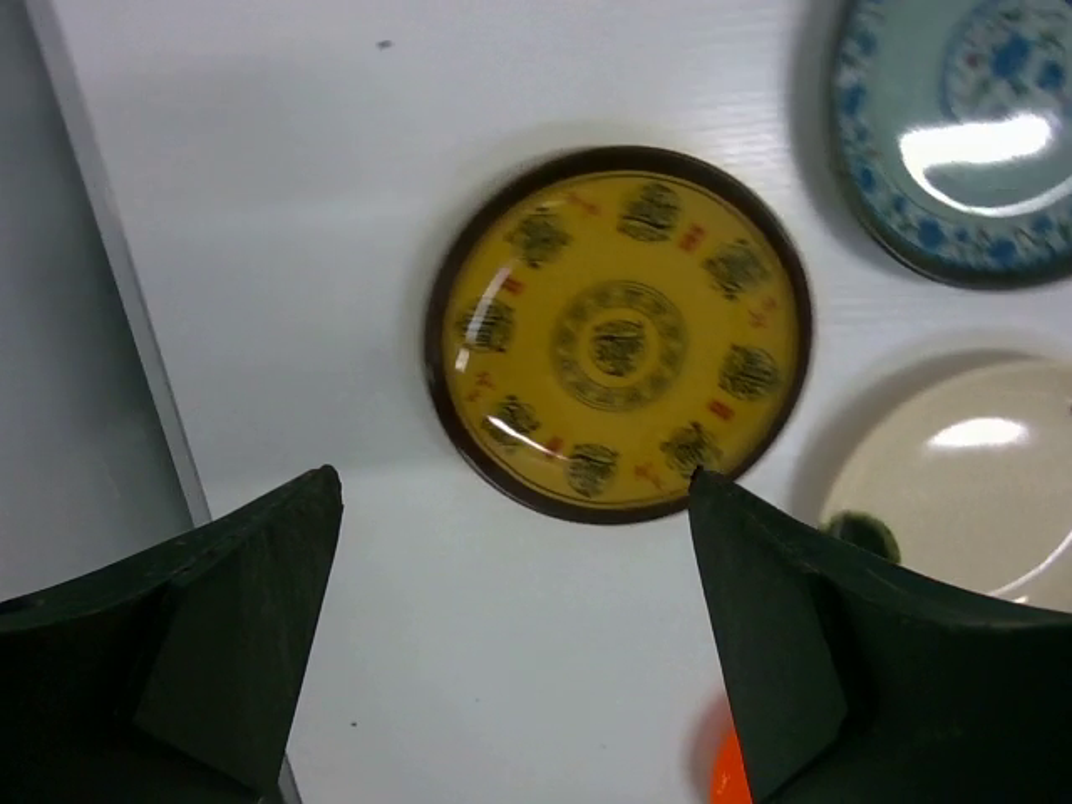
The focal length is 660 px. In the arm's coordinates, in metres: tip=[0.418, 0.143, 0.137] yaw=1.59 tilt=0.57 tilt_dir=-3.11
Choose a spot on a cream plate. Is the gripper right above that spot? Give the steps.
Cream plate: at (965, 464)
Going straight down, the gripper lands at: (527, 357)
Error right in the image ≈ 0.191 m
Error up in the image ≈ -0.052 m
Image right, in the arm's axes = (cos(yaw), sin(yaw)) = (cos(1.59), sin(1.59)) = (-0.019, 1.000)
Image up, in the arm's axes = (-sin(yaw), cos(yaw)) = (-1.000, -0.019)
Move = error right · image right + error up · image up = 0.191 · (-0.019, 1.000) + (-0.052) · (-1.000, -0.019) = (0.048, 0.192) m
Target = tip + move = (0.418, 0.143) + (0.048, 0.192) = (0.466, 0.335) m
Length of the move = √(0.048² + 0.192²) = 0.198 m
Lined up (within 0.02 m)? 0.198 ≥ 0.02, so no
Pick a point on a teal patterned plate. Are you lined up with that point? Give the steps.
Teal patterned plate: at (950, 101)
Going straight down, the gripper lands at: (527, 357)
Error right in the image ≈ 0.154 m
Error up in the image ≈ 0.094 m
Image right, in the arm's axes = (cos(yaw), sin(yaw)) = (cos(1.59), sin(1.59)) = (-0.019, 1.000)
Image up, in the arm's axes = (-sin(yaw), cos(yaw)) = (-1.000, -0.019)
Move = error right · image right + error up · image up = 0.154 · (-0.019, 1.000) + 0.094 · (-1.000, -0.019) = (-0.097, 0.152) m
Target = tip + move = (0.418, 0.143) + (-0.097, 0.152) = (0.321, 0.295) m
Length of the move = √((-0.097)² + 0.152²) = 0.180 m
Lined up (within 0.02 m)? 0.180 ≥ 0.02, so no
